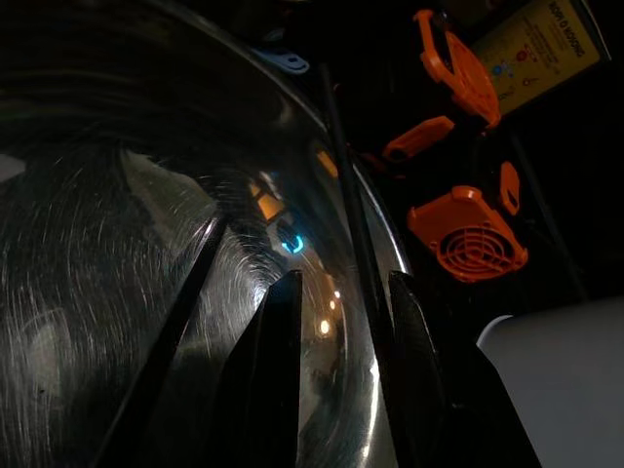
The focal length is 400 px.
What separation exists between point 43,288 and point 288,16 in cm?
21.0

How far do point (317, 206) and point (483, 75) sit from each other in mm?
203

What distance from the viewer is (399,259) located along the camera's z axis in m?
0.144

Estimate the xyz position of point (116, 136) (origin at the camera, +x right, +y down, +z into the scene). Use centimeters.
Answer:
(-6.1, -2.8, 12.4)

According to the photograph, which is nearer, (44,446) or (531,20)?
(44,446)

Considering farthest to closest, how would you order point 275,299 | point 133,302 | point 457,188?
1. point 457,188
2. point 133,302
3. point 275,299

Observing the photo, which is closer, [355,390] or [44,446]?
[44,446]

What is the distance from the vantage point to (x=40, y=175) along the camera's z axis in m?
0.109

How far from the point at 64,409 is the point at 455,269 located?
0.267 metres

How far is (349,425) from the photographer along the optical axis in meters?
0.134

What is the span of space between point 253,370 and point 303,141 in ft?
0.302

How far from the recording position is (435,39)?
240 millimetres

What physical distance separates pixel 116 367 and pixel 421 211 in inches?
8.58

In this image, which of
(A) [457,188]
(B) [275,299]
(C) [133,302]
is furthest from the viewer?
(A) [457,188]

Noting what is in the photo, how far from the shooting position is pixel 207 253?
0.451ft

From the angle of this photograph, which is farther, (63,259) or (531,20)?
(531,20)

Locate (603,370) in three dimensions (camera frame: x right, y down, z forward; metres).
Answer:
(0.158, 0.078, 0.216)

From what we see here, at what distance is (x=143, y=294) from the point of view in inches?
4.75

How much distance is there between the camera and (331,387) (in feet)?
0.455

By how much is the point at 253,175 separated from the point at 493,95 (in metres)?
0.215

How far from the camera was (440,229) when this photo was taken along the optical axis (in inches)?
11.02

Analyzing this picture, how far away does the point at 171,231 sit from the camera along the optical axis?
0.435ft

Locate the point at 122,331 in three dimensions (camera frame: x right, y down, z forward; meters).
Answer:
(-0.054, 0.030, 0.112)
